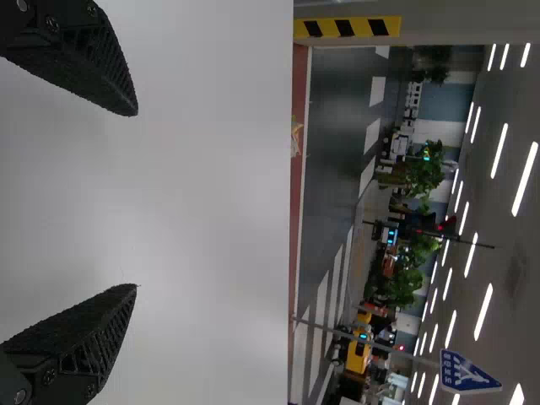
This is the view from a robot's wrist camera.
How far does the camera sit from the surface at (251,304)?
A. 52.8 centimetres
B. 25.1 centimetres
A

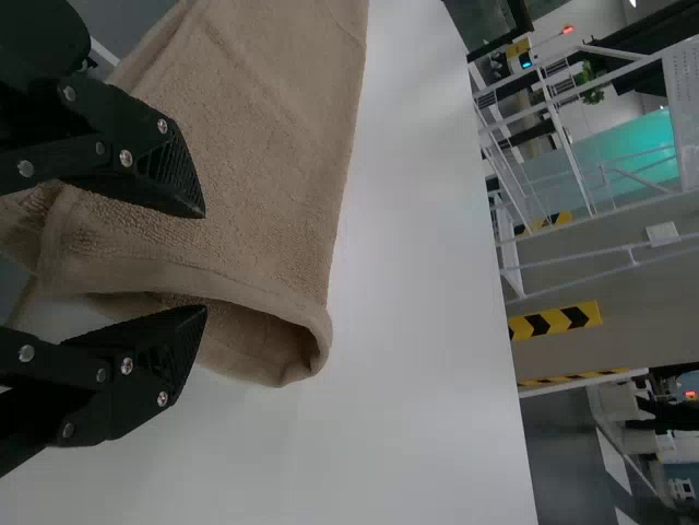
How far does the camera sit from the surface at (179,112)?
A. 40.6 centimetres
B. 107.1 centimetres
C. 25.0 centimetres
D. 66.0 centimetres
C

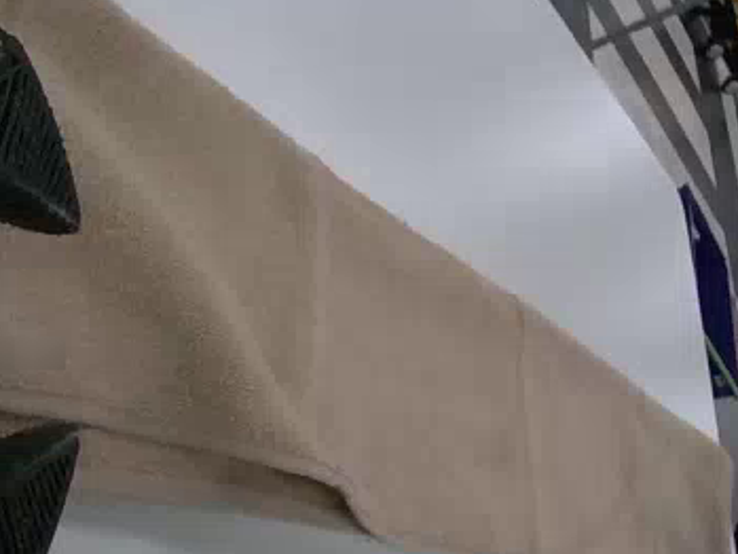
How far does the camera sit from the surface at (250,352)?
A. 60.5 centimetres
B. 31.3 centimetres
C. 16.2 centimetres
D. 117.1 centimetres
B

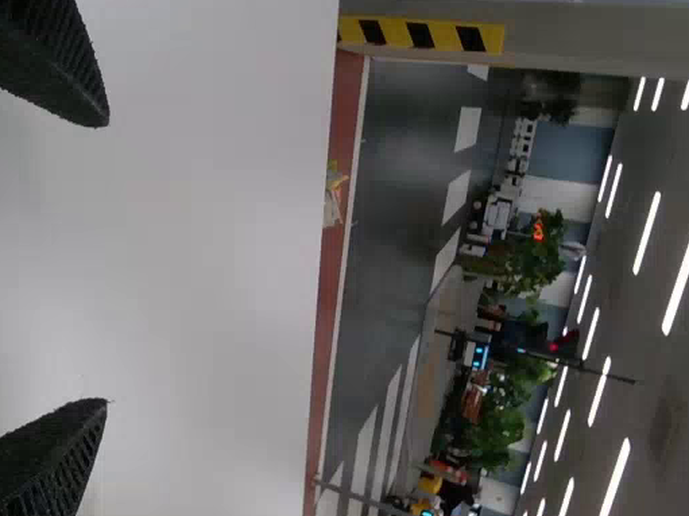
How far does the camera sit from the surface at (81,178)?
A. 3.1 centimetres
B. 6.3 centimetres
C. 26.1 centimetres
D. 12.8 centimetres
C

